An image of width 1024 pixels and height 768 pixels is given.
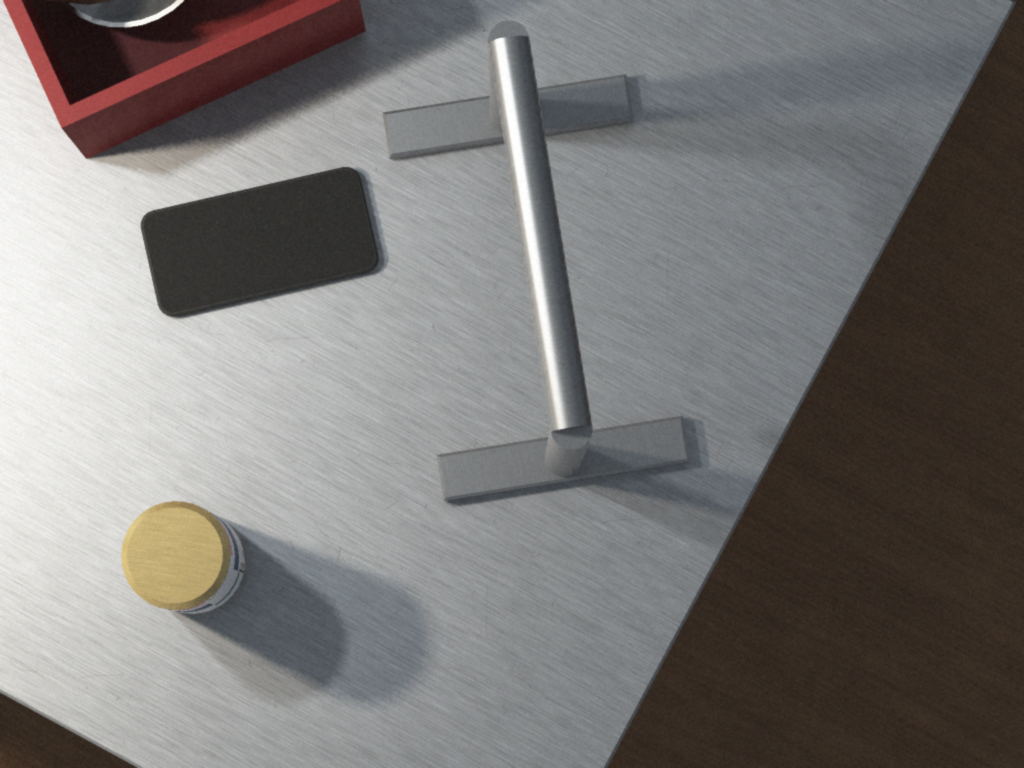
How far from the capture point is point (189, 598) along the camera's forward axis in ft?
6.440

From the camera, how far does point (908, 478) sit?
2.710 metres

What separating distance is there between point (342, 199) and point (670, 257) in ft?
0.707

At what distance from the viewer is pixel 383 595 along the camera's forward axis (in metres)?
2.085

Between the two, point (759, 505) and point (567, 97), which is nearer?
point (567, 97)

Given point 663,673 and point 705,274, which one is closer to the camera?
point 705,274

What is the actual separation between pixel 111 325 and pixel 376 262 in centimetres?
17.6

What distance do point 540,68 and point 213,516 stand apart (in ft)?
1.239

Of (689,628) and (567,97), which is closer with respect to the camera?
(567,97)

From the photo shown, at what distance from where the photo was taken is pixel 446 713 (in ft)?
6.820

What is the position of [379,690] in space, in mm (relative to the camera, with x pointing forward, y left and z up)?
(2080, 85, -196)

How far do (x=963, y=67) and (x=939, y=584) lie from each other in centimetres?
69.6

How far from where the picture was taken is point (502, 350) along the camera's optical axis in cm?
210.0

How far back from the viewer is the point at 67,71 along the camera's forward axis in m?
2.112

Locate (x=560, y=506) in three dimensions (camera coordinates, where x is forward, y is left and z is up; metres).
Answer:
(2.091, -0.031, -0.079)

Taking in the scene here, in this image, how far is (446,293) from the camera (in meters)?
2.103

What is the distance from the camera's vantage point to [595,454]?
2.082 meters
